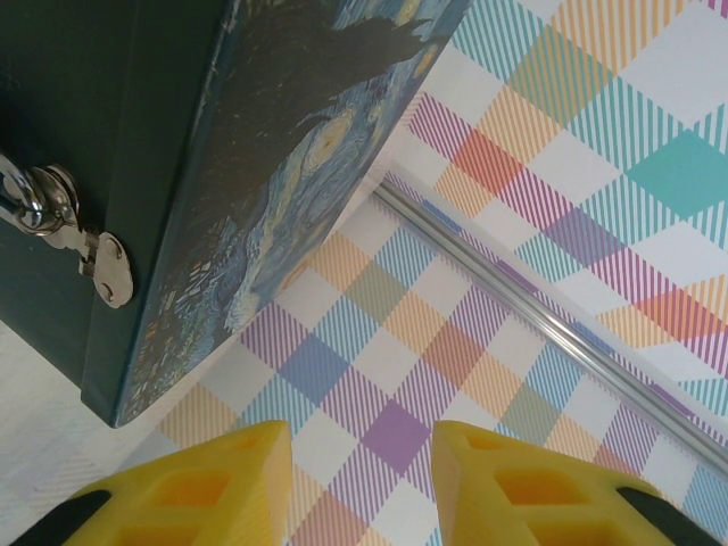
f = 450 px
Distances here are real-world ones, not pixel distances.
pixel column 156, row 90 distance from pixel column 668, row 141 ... 54.6 cm.
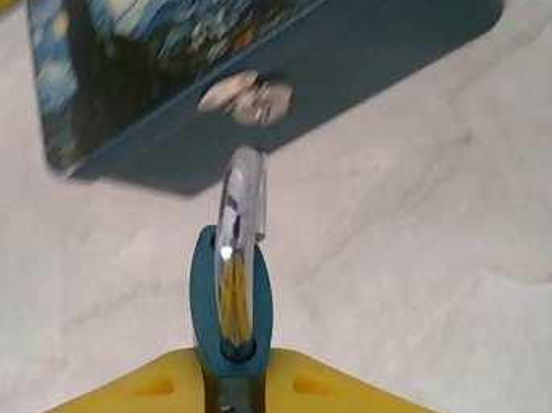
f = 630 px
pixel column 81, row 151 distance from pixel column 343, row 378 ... 17.9 cm.
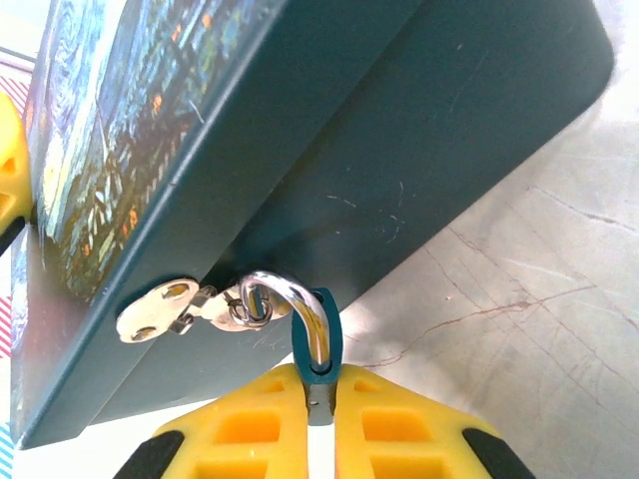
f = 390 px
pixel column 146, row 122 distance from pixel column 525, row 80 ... 6.3 cm.
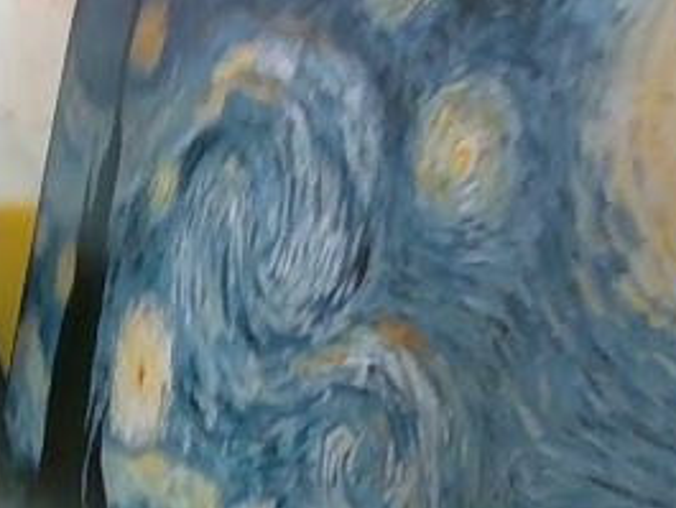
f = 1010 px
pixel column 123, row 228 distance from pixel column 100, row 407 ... 3.0 cm.
